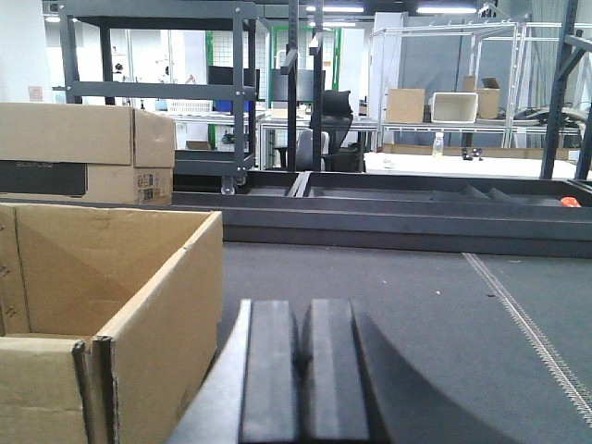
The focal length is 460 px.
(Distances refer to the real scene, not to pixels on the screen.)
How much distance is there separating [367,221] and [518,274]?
307 millimetres

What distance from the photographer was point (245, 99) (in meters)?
1.702

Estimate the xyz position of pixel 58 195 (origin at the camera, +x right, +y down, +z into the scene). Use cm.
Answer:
(-54.5, -2.8, 106.9)

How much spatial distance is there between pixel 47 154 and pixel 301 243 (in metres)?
0.608

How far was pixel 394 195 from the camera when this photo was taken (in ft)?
5.778

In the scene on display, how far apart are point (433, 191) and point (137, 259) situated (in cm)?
139.9

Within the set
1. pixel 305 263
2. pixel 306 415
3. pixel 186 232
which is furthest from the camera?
pixel 305 263

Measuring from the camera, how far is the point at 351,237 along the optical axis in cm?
100.6

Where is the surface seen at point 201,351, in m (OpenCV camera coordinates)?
(-0.106, 0.164, 0.524)

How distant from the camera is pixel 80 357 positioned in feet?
0.934

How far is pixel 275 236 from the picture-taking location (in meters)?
1.023

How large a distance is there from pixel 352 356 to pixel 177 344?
1.239 feet

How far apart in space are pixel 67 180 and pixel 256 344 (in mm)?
1101

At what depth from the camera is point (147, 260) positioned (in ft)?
2.034

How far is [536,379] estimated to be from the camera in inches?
22.40

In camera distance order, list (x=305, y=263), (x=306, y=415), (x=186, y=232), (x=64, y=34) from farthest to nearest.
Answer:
(x=64, y=34), (x=305, y=263), (x=186, y=232), (x=306, y=415)

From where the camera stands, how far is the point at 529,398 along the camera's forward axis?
53.6cm

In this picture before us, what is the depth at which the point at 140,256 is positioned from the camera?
2.032ft

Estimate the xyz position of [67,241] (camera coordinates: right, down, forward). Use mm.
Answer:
(-305, 46, 621)

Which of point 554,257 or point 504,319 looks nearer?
point 504,319

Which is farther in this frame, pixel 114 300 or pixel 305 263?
pixel 305 263

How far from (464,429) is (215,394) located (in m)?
0.039
